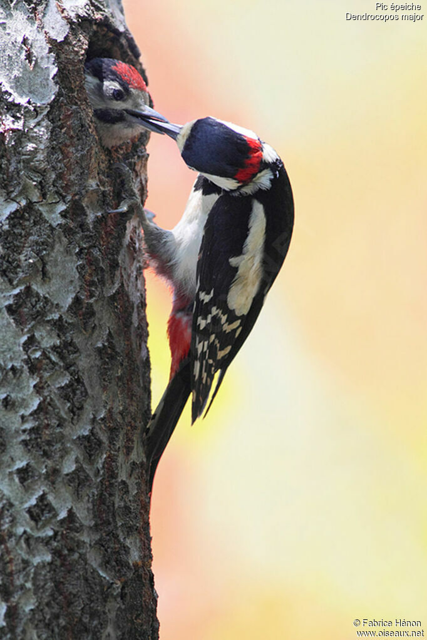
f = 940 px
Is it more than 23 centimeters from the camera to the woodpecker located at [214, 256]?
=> Yes
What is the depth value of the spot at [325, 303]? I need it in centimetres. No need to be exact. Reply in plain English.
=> 64 centimeters from the camera.
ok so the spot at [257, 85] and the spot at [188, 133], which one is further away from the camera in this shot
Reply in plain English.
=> Looks like the spot at [257, 85].
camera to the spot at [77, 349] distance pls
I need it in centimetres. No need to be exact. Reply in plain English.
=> 42 centimeters from the camera.
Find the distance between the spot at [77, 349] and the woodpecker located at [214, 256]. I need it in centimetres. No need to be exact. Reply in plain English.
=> Best guess: 11 centimeters.
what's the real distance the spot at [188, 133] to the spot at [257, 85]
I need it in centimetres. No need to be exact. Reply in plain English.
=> About 17 centimeters, straight-line.
